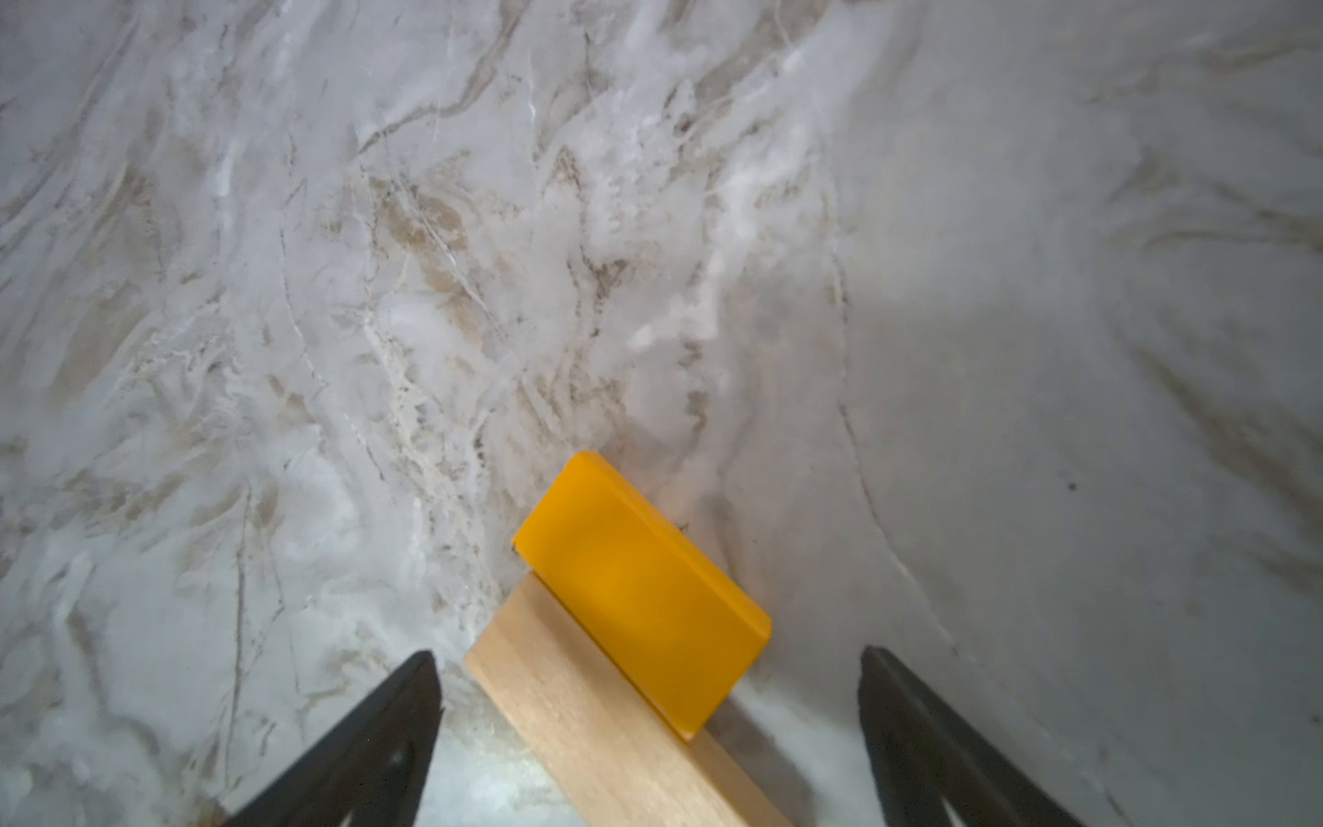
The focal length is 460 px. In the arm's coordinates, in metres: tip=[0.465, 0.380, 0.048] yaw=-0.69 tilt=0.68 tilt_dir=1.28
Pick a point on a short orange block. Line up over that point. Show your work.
Short orange block: at (638, 595)
Going straight down, the gripper lands at: (664, 664)
Gap right in the picture ≈ -0.007 m
Gap up in the picture ≈ 0.013 m
Picture right, in the arm's axes = (cos(yaw), sin(yaw)) = (cos(-0.69), sin(-0.69)) = (0.771, -0.637)
Picture up, in the arm's axes = (-sin(yaw), cos(yaw)) = (0.637, 0.771)
Move = gap right × picture right + gap up × picture up = -0.007 × (0.771, -0.637) + 0.013 × (0.637, 0.771) = (0.003, 0.014) m
New position = tip + move = (0.465, 0.380) + (0.003, 0.014) = (0.468, 0.394) m
Length of the move = √(0.003² + 0.014²) = 0.014 m
Lined up before moving (within 0.02 m)? 0.014 < 0.02, so yes
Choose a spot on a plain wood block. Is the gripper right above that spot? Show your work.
Plain wood block: at (608, 715)
Going straight down, the gripper lands at: (664, 664)
Gap right in the picture ≈ -0.013 m
Gap up in the picture ≈ -0.012 m
Picture right, in the arm's axes = (cos(yaw), sin(yaw)) = (cos(-0.69), sin(-0.69)) = (0.771, -0.637)
Picture up, in the arm's axes = (-sin(yaw), cos(yaw)) = (0.637, 0.771)
Move = gap right × picture right + gap up × picture up = -0.013 × (0.771, -0.637) + (-0.012) × (0.637, 0.771) = (-0.018, -0.001) m
New position = tip + move = (0.465, 0.380) + (-0.018, -0.001) = (0.447, 0.379) m
Length of the move = √((-0.018)² + (-0.001)²) = 0.018 m
Lined up (within 0.02 m)? 0.018 < 0.02, so yes
